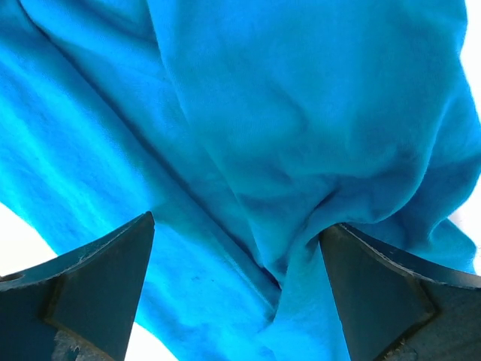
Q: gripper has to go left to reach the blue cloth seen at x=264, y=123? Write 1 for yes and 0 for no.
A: 0
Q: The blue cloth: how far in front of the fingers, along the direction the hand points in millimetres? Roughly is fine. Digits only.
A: 13
